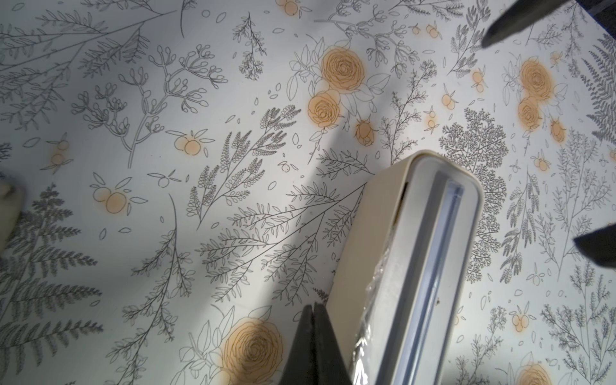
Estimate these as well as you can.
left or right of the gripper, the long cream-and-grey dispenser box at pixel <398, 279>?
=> Right.
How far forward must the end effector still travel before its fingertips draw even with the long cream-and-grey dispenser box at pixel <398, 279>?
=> About 18 millimetres.
